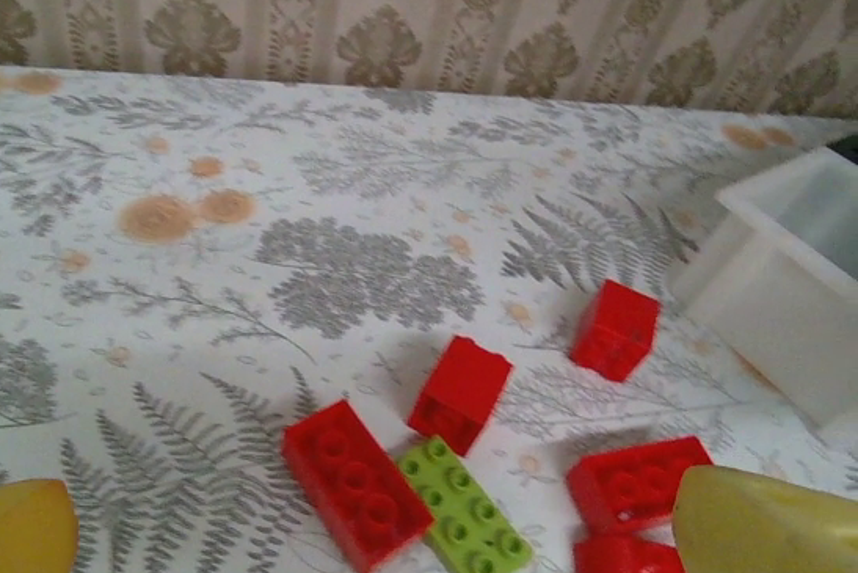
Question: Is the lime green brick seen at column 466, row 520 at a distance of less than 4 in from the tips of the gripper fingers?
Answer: no

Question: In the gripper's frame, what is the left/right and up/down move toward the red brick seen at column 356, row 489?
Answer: 4 mm to the left, 110 mm down

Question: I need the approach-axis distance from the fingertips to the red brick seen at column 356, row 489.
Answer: 114 mm

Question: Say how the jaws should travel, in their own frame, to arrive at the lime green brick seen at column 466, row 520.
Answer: 41 mm to the right, 127 mm down, 114 mm forward

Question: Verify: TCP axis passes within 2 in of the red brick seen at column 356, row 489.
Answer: no

